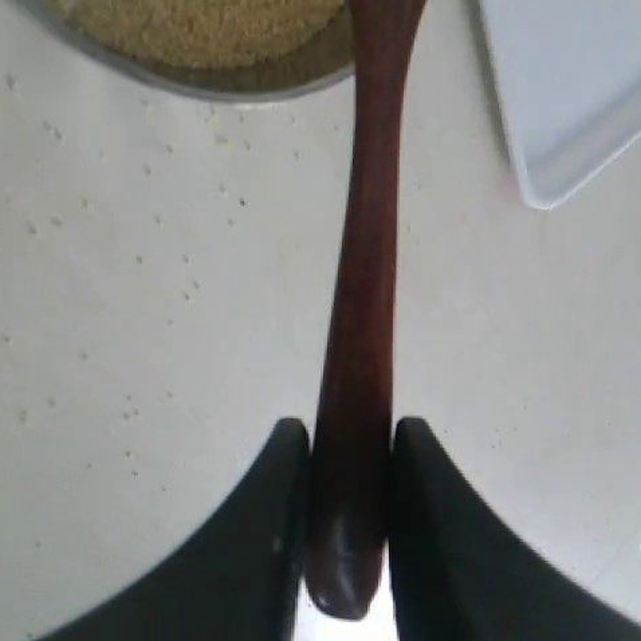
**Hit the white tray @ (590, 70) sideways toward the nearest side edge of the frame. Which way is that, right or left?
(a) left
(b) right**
b

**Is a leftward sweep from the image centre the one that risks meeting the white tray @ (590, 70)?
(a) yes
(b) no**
b

